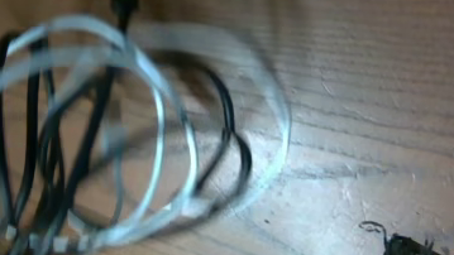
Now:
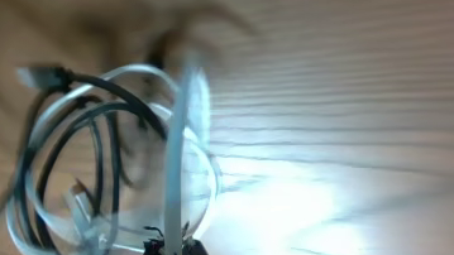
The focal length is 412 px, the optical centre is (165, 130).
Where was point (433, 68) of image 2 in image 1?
out of view
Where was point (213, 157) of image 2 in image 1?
[337, 133]
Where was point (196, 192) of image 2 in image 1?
[305, 169]
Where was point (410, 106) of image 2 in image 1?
out of view
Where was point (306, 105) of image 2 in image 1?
out of view
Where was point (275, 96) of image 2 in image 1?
[442, 75]
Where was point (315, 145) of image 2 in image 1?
out of view
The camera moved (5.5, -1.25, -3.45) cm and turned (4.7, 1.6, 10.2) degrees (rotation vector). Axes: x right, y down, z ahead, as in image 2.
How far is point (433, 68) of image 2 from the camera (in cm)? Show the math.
In image 1: out of view, so can't triangulate
Depth by eye ≈ 19.6 cm
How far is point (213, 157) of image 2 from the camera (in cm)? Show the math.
In image 1: (337, 133)
Lens distortion: small
Without the rotation = (337, 133) rotated by (-4.7, -1.6, -10.2) degrees = (325, 137)
Shift in x = 325 - 213 = 112 px
Pixels from centre = 325 - 165 = 160 px
Depth = (focal length · move right - pixels from centre · move ahead) / shift = (412 · 5.5 - 160 · (-3.45)) / 112 = (2266 - (-552)) / 112 = 2818 / 112 = 25.2 cm
